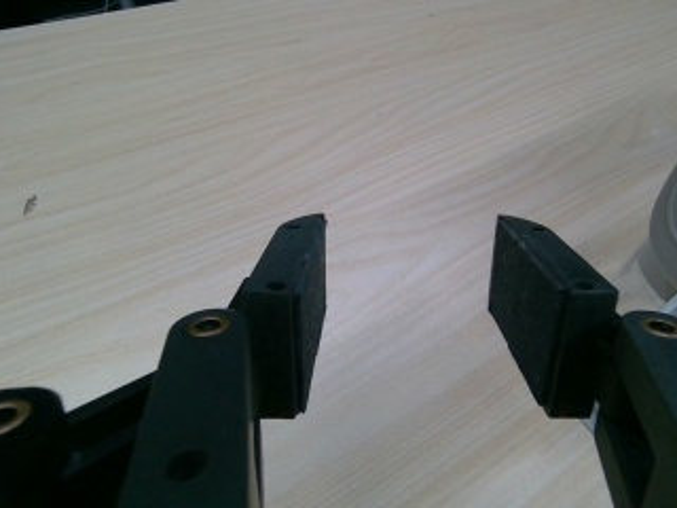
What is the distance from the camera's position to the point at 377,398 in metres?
0.22

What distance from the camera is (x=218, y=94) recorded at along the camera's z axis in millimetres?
357

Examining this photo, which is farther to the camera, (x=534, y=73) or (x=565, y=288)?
(x=534, y=73)

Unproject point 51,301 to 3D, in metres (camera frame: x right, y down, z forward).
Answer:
(-0.145, 0.024, 0.246)

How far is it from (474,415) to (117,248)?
21.0 cm

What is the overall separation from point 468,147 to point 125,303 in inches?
9.55

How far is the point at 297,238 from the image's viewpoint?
102mm

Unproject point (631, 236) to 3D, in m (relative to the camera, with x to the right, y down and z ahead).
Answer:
(0.189, -0.012, 0.279)

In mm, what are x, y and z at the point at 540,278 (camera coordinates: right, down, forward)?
(38, 5, 82)

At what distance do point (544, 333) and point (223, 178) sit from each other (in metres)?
0.26

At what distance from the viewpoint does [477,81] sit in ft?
1.25

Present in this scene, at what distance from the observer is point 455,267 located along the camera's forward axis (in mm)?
262

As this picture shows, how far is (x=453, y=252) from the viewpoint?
269 millimetres

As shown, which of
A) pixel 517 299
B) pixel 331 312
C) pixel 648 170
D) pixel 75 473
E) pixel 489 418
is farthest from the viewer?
pixel 648 170

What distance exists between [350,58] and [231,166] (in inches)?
6.35

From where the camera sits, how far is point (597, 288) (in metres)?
0.07

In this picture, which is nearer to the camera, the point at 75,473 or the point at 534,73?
the point at 75,473

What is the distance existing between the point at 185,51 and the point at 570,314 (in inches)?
15.69

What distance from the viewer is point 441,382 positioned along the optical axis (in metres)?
0.22

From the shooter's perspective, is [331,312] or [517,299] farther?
[331,312]

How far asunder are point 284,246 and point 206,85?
30.8cm

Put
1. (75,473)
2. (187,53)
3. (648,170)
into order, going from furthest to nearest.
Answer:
1. (187,53)
2. (648,170)
3. (75,473)

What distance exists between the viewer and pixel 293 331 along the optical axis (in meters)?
0.08
